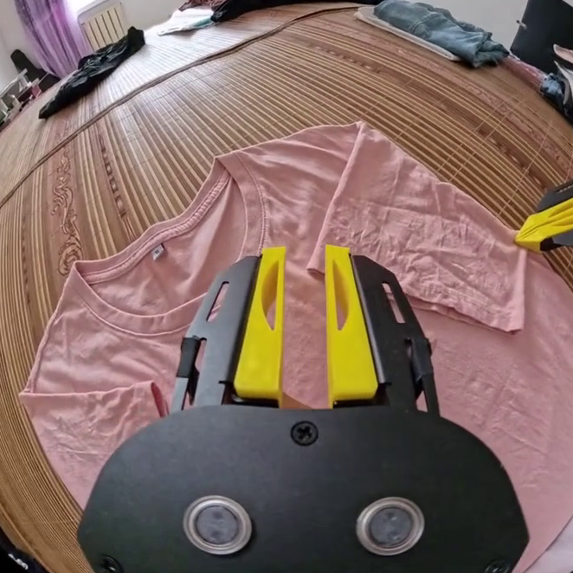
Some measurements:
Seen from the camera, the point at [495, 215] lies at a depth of 361 mm.
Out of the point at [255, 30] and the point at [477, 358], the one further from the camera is the point at [255, 30].
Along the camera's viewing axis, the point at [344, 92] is 492 mm out.
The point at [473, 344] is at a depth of 312 mm.
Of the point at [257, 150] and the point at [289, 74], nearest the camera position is the point at [257, 150].
